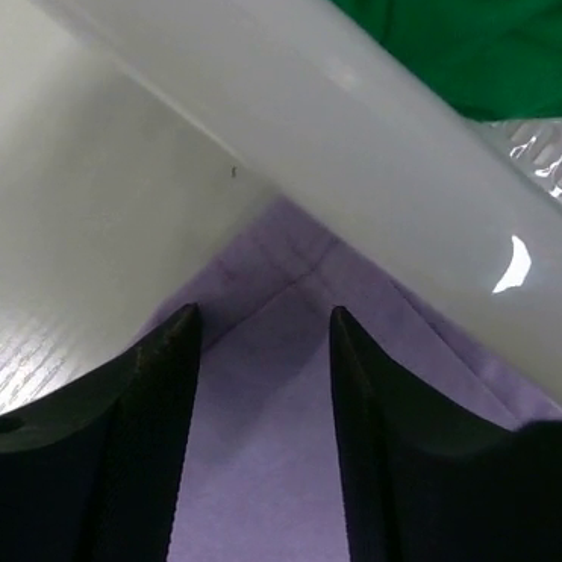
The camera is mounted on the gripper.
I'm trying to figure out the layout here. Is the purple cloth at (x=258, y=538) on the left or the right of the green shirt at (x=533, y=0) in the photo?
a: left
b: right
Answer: a: left
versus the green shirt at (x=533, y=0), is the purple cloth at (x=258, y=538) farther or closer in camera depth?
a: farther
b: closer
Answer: a: farther
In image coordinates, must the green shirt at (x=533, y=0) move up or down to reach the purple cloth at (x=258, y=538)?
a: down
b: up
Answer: a: down
